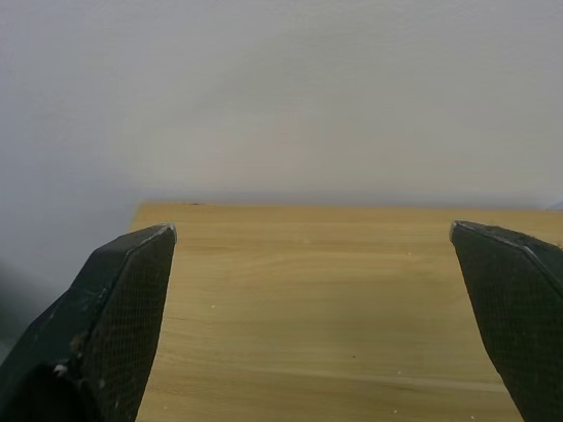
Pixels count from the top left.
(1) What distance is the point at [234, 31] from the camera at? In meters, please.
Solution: 0.265
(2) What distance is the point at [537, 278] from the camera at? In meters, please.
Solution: 0.068
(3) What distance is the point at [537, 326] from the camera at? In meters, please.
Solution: 0.069
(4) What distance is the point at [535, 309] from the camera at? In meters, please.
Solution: 0.069
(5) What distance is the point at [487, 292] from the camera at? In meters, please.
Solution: 0.085
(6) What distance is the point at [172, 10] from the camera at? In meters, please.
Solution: 0.260
